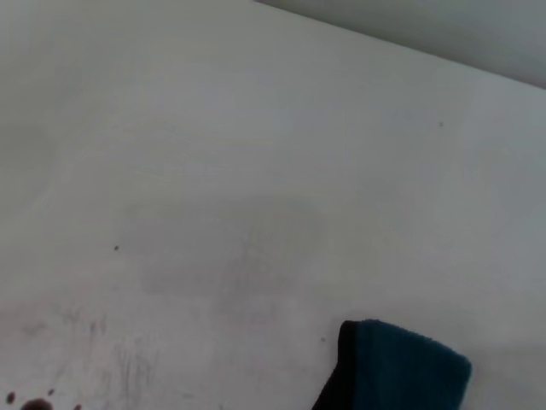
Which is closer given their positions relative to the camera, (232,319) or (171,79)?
(232,319)

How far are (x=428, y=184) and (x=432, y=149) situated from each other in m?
0.02

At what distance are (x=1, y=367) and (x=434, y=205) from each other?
0.21 meters

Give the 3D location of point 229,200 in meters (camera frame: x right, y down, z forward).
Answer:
(-0.026, -0.003, 0.269)

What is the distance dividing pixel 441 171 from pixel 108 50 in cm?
22.5

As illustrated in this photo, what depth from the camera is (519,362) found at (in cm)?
22.5

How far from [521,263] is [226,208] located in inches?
5.77

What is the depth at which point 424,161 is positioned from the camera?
27.5 cm

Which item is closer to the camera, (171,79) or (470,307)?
(470,307)

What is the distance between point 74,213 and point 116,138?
0.171 ft

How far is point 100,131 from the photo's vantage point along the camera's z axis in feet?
0.99

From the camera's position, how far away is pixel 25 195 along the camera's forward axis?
280mm

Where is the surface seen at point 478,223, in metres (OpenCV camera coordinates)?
(0.097, 0.008, 0.254)

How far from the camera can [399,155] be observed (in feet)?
0.92

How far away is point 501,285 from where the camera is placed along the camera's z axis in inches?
9.35

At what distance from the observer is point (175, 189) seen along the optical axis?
275mm

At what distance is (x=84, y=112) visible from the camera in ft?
1.02

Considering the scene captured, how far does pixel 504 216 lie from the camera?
0.26m

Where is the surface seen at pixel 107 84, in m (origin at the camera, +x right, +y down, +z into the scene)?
(-0.107, -0.076, 0.325)
